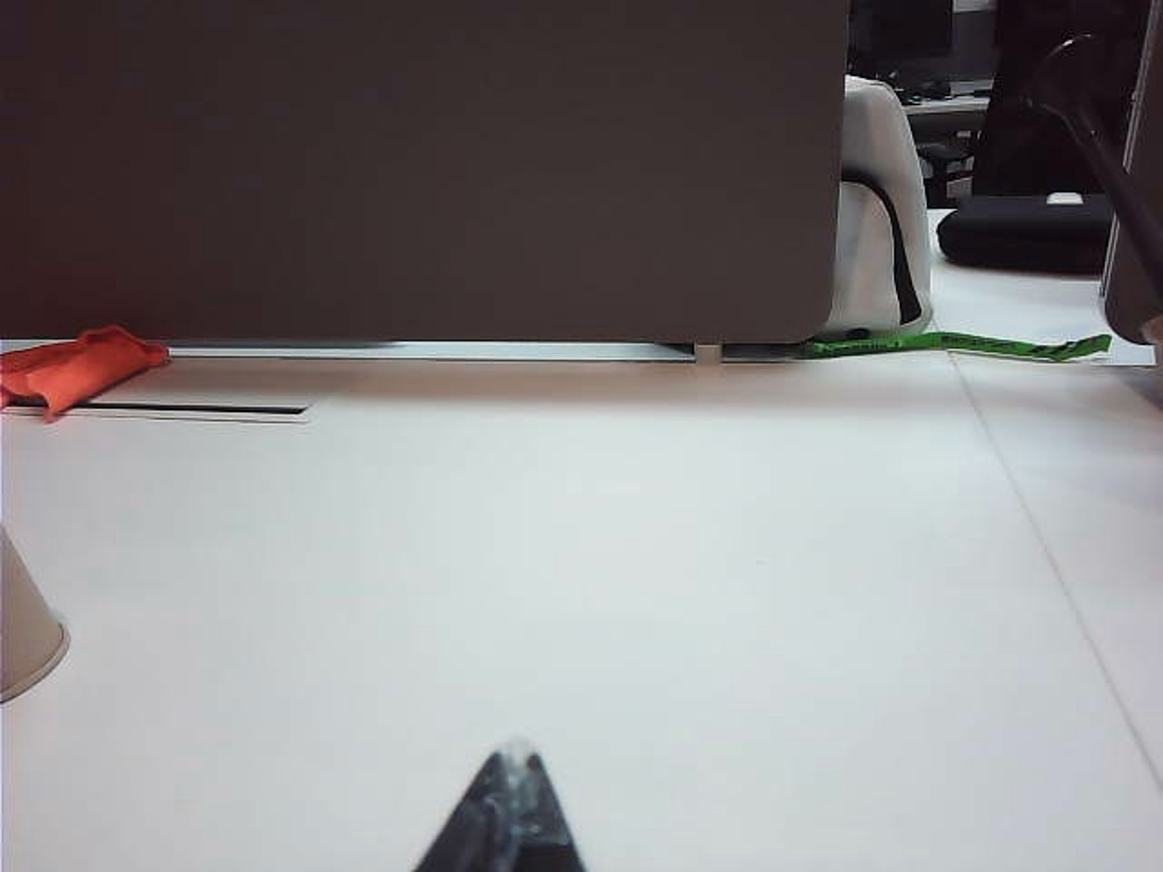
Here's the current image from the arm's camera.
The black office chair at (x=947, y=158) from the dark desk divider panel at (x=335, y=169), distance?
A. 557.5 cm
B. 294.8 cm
B

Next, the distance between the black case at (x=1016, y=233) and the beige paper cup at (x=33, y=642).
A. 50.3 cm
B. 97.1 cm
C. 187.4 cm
B

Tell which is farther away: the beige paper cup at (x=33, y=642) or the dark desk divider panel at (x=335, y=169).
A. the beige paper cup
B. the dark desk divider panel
B

